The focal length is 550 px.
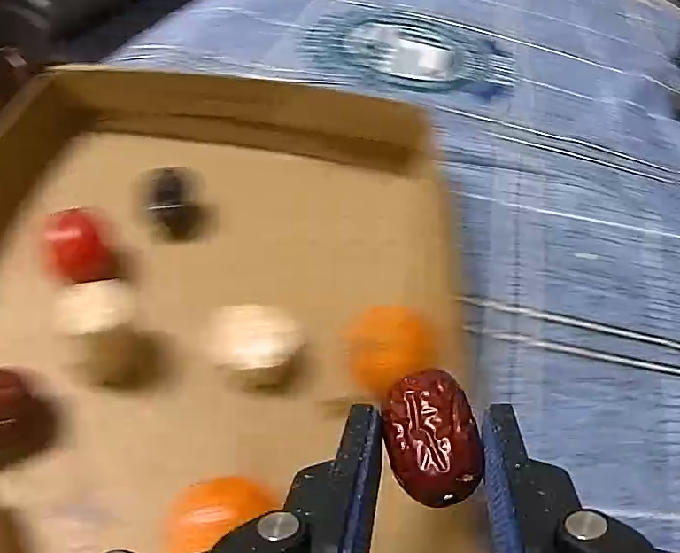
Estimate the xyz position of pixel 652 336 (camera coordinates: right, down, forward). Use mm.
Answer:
(146, 29, 226)

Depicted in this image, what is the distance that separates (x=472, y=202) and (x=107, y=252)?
0.583ft

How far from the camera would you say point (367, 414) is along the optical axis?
11.6cm

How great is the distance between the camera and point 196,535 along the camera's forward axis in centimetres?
13.0

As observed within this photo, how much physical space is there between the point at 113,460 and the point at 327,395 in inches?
3.17

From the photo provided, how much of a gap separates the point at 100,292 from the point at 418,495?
0.400 feet

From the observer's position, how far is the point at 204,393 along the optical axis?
188 mm

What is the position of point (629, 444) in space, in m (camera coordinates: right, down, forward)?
(0.114, 0.069, 0.190)

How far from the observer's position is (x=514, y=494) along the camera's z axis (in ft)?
0.28

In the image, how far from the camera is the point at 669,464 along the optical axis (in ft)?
0.60

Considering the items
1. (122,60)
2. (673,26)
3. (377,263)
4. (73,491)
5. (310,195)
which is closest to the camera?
(73,491)

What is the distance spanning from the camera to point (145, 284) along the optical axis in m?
0.21

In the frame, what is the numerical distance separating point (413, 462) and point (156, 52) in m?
0.33

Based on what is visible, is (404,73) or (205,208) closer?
(205,208)

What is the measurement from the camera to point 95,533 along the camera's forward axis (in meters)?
0.15

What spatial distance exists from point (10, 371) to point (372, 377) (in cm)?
12.7

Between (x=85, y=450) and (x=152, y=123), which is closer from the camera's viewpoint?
(x=85, y=450)

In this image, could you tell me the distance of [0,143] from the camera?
21.9 centimetres

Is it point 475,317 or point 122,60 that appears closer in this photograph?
point 475,317

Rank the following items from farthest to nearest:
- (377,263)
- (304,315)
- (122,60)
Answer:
(122,60) > (377,263) > (304,315)

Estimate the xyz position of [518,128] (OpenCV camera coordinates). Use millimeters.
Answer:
(111, -95, 324)

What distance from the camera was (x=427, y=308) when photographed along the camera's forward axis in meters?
0.20

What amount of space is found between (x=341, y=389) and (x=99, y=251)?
108 millimetres
